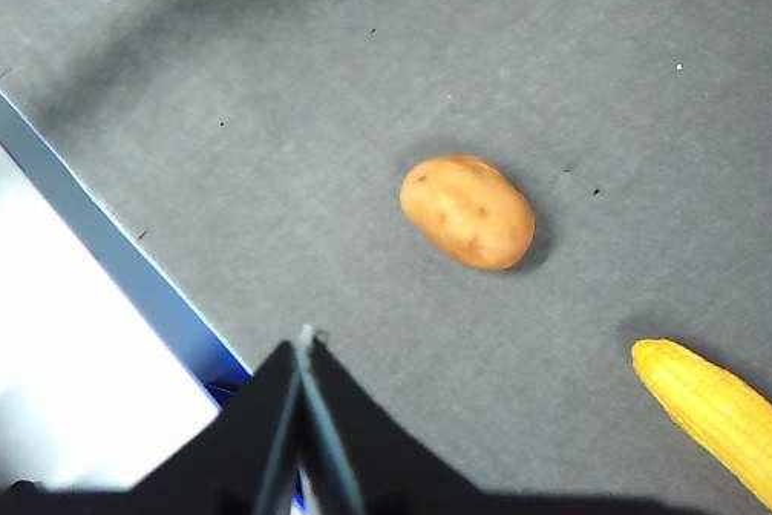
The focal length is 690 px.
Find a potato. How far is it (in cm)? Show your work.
Location: (455, 195)
Edge pixels: (422, 162), (518, 259)
Apparent size = sqrt((518 - 422)^2 + (259 - 162)^2) = 136 px
Actual size: about 8.7 cm
Depth = focal length * actual size / apparent size = 690 * 8.7 / 136 = 44.1 cm
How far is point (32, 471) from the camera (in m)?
0.470
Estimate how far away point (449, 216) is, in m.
0.432
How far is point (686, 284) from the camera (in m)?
0.435
